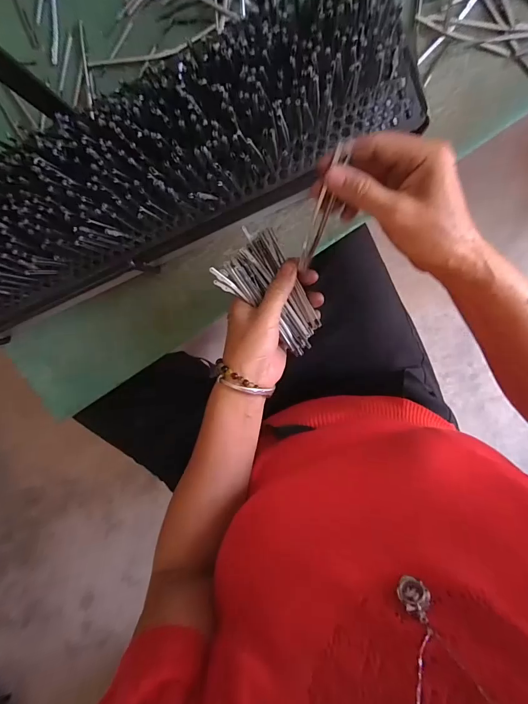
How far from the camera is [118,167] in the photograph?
0.994ft

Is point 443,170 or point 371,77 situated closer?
point 443,170

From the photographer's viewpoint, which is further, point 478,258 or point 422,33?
point 422,33

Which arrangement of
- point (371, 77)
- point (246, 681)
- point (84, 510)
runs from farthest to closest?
point (84, 510) → point (371, 77) → point (246, 681)

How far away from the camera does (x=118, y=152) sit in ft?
0.985

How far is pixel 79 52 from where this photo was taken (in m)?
0.406

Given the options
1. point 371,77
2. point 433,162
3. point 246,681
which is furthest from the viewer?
point 371,77

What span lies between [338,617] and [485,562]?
0.089 meters

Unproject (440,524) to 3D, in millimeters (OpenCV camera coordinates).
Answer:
(112, 110, 228)

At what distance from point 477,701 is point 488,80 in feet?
1.674

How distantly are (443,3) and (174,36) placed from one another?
0.286 meters

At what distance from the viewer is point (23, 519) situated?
123.3 cm

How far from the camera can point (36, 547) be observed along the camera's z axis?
4.257 ft

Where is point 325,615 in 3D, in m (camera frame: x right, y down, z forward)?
(0.036, 0.156, 0.213)

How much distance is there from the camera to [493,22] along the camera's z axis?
368 mm

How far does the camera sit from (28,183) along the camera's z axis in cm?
31.1

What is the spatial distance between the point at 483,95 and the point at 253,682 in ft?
1.773

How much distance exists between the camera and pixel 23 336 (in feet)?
1.498

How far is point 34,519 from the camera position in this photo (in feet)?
4.084

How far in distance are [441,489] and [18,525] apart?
1482mm

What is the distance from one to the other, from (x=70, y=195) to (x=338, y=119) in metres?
0.244

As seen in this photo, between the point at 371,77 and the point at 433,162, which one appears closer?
the point at 433,162

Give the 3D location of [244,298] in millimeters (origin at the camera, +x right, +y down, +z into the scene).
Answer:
(-18, -51, 338)
